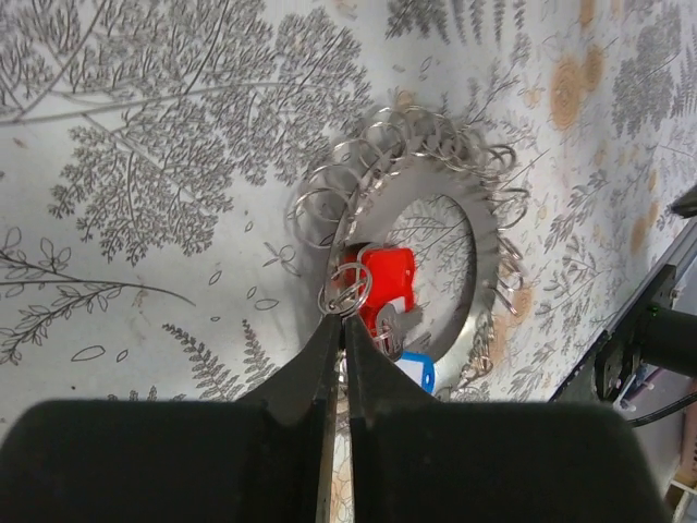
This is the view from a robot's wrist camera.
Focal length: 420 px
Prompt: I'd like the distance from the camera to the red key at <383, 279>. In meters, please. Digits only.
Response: 0.178

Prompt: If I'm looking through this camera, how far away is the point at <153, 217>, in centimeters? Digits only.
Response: 12.9

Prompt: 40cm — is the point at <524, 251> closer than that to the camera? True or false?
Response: true

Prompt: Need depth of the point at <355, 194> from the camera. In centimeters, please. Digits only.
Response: 17.6

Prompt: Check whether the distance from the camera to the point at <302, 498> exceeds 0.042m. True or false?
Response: true

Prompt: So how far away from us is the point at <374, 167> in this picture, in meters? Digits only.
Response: 0.179

